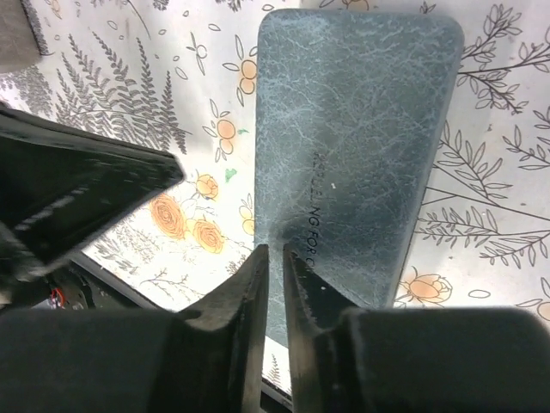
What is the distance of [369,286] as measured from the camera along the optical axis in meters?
0.135

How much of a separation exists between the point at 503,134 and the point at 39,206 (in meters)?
0.191

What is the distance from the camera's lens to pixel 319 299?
3.31 inches

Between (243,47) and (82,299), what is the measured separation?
39.0 centimetres

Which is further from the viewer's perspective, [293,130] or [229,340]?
[293,130]

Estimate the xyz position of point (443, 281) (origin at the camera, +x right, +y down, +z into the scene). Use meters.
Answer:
(0.077, 0.033, 0.155)

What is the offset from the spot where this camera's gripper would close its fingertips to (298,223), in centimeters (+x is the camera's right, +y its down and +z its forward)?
(1.0, -1.4, -0.9)

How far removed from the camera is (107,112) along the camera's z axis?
9.51 inches

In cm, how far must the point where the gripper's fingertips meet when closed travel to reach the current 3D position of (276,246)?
0.5

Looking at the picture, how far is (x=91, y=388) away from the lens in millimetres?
29

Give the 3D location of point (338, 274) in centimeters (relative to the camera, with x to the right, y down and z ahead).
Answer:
(2.5, 2.7, 14.1)

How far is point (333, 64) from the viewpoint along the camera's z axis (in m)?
0.106

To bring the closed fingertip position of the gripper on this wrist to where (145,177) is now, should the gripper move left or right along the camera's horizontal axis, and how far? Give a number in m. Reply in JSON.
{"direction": "left", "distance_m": 0.066}

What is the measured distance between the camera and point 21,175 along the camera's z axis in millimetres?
140

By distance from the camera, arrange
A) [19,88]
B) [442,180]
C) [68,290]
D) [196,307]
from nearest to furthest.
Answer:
[196,307] < [442,180] < [19,88] < [68,290]

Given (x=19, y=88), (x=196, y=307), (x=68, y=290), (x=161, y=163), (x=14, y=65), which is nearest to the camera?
(x=196, y=307)

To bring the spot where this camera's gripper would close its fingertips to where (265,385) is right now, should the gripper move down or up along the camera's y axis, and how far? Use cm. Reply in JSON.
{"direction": "down", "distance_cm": 12.7}

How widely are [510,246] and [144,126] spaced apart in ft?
0.711

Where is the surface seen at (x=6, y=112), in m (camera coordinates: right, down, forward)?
(-0.117, -0.042, 0.143)

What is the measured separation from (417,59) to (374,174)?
0.122ft

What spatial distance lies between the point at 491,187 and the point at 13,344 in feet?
0.481

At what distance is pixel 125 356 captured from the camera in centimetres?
3.1

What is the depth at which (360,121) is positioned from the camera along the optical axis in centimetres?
11.0

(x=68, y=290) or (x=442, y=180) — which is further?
(x=68, y=290)

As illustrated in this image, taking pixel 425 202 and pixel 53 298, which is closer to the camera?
pixel 425 202

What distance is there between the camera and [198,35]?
0.173 metres
